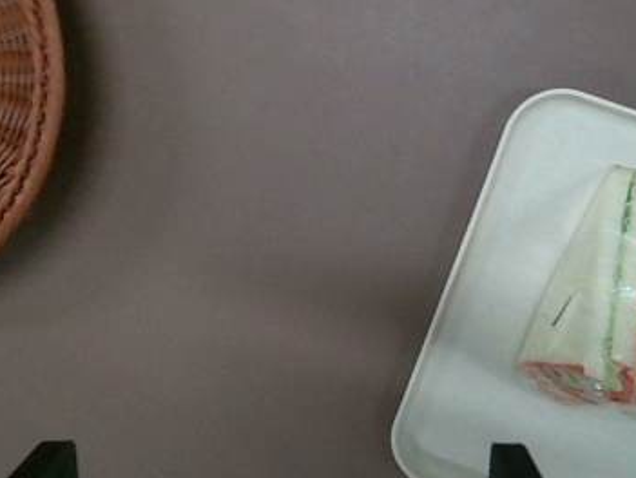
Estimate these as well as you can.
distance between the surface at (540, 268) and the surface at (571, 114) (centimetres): 10
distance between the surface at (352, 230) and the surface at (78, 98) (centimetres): 20
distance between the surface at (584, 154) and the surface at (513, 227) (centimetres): 6
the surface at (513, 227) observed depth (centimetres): 43
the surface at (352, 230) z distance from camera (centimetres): 45
